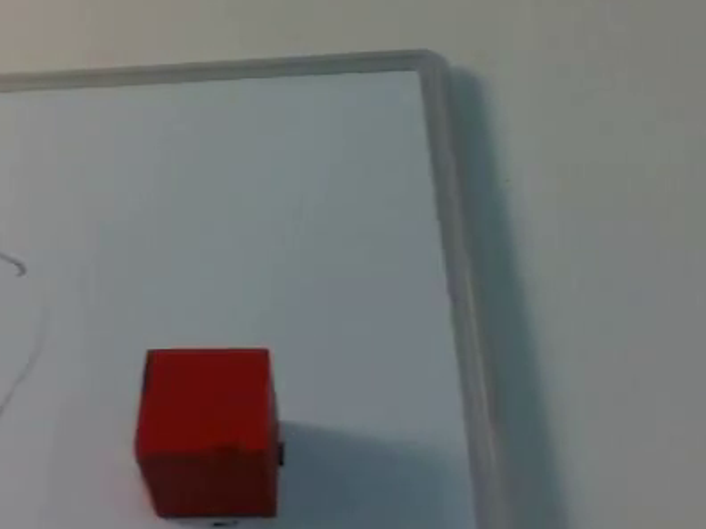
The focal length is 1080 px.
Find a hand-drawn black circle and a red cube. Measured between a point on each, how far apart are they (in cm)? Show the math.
Hand-drawn black circle: at (22, 269), depth ≈ 53.6 cm
Red cube: at (207, 408), depth ≈ 40.0 cm
Gap across the image ≈ 11.7 cm
Depth gap = 53.6 - 40.0 = 13.6 cm
Distance = √(gap across the image² + depth gap²) = √(11.7² + 13.6²) = 17.9 cm
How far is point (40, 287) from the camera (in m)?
0.53
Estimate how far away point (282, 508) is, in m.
0.43
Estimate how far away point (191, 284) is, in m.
0.52
